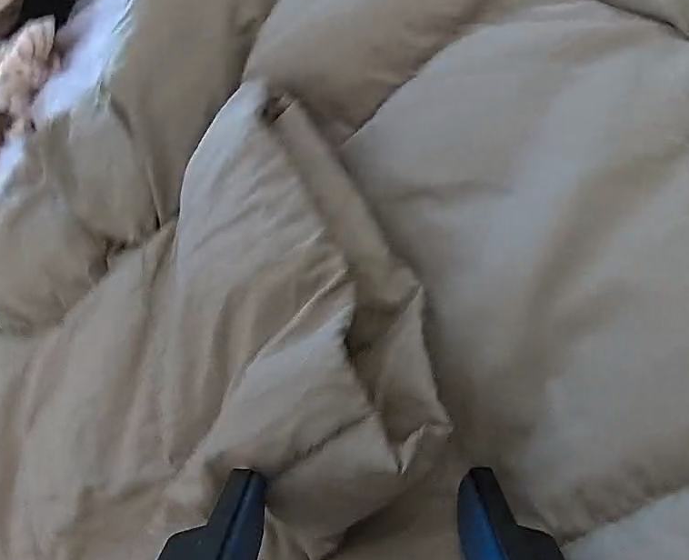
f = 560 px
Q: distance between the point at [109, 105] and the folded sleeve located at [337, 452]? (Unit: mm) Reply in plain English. The vector from the point at [109, 105] to the folded sleeve located at [337, 452] has a length of 179 millimetres.
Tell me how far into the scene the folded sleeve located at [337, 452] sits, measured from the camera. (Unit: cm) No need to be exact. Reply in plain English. From the lens, the folded sleeve located at [337, 452] is about 11 centimetres away.
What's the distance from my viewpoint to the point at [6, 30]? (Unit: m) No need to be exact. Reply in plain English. The point at [6, 30] lies at roughly 0.56 metres from the camera.
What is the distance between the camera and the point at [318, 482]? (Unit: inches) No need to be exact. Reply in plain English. Relative to the camera, the point at [318, 482] sits at a depth of 5 inches.
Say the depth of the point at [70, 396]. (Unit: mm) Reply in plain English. The z-distance from the camera to the point at [70, 396] is 198 millimetres.
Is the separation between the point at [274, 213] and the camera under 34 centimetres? Yes
